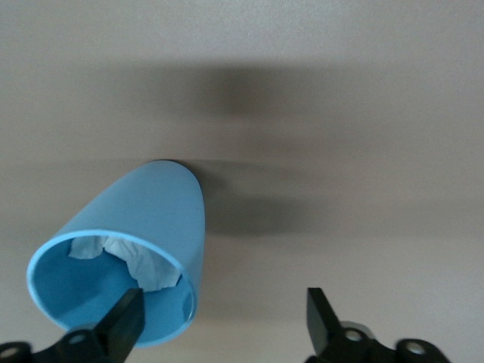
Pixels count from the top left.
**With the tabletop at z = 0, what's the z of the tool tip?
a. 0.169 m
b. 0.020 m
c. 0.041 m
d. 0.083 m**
d.

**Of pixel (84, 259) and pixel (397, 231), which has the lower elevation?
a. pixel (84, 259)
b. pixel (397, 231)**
b.

